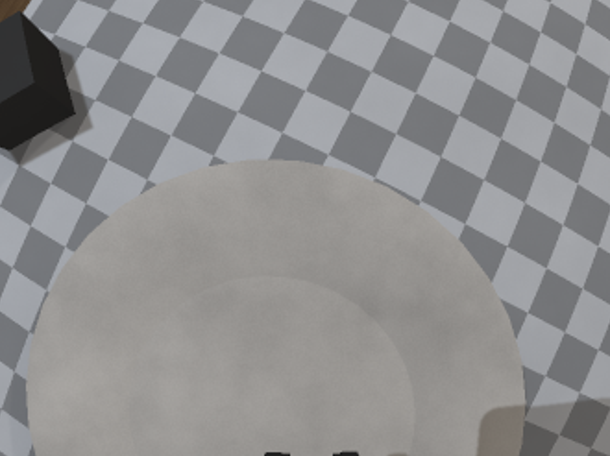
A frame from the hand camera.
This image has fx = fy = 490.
| the cube located at (10, 84) z distance from camera | 7.0 inches |
| the cube located at (10, 84) → the plate located at (268, 359) length | 6.5 inches |
| estimated depth of the plate located at (268, 359) | 8.0 inches |
| distance from camera to point (219, 189) | 7.9 inches |
| viewer distance to point (427, 36) | 8.8 inches |
